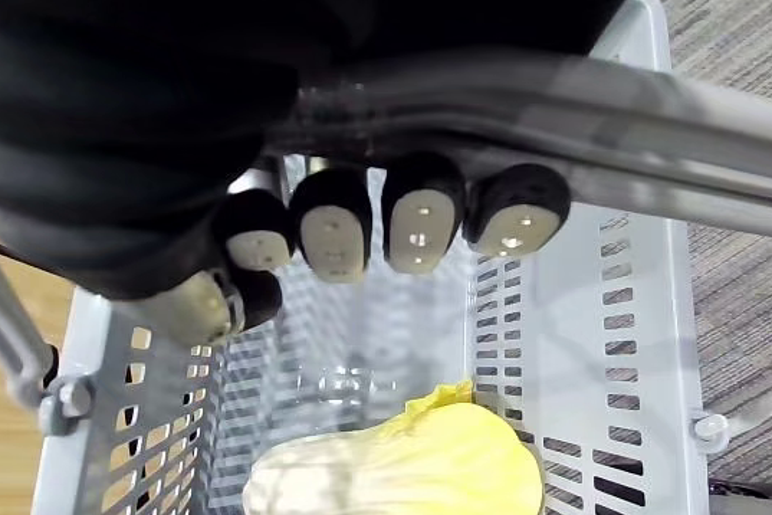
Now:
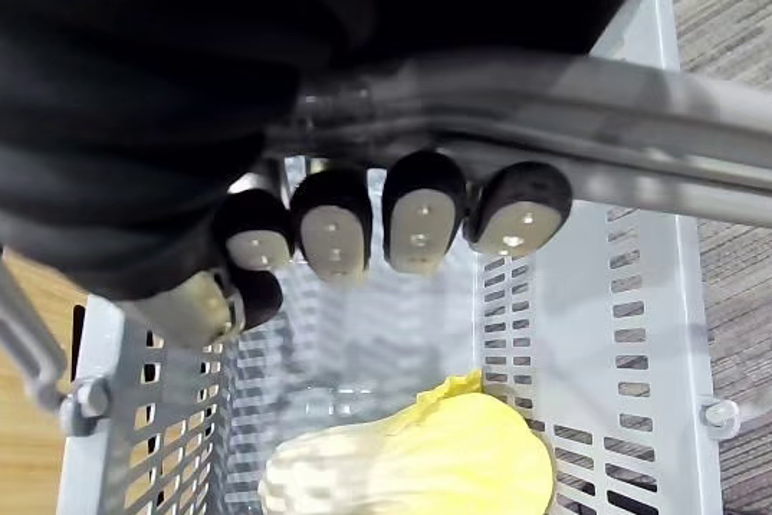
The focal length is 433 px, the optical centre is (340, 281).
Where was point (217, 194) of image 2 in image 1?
on the gripper
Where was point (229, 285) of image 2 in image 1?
on the gripper
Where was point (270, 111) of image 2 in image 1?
on the gripper
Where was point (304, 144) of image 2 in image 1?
on the gripper
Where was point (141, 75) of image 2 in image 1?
on the gripper
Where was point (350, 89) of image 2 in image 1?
on the gripper
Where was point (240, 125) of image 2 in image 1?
on the gripper
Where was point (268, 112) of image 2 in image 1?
on the gripper
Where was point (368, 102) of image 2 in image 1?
on the gripper
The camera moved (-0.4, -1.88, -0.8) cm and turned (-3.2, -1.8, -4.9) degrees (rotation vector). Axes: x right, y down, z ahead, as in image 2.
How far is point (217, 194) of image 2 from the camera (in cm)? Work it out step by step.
Match in image 1: it moves with the camera, so can't triangulate
Depth ≈ 6.7 cm
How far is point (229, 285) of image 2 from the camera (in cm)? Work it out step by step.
Match in image 1: it moves with the camera, so can't triangulate
Depth ≈ 9.8 cm
